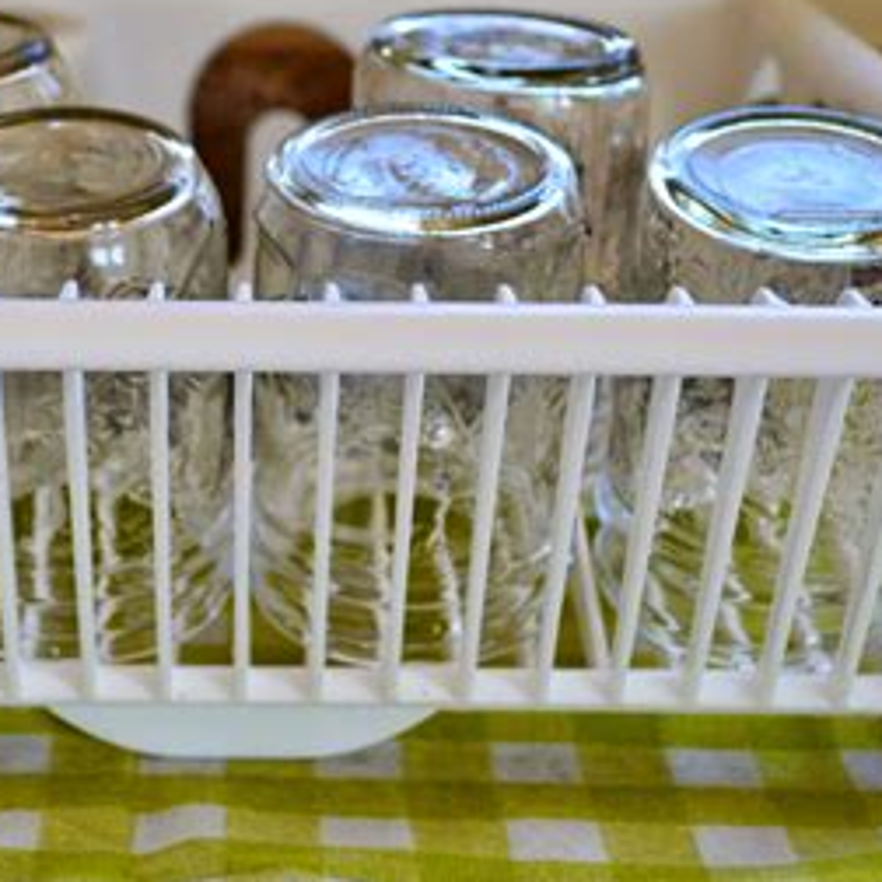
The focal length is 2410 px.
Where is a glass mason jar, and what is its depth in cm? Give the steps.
Location: (806, 257)
Edges: (743, 663), (820, 110)
Size in the image = √((820 - 743)² + (663 - 110)²) = 558 px
True size ≈ 13.5 cm
Distance = focal length × true size / size in the image = 2410 × 13.5 / 558 = 58.3 cm
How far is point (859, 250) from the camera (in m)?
0.554
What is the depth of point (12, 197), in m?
0.574
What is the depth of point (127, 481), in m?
0.611
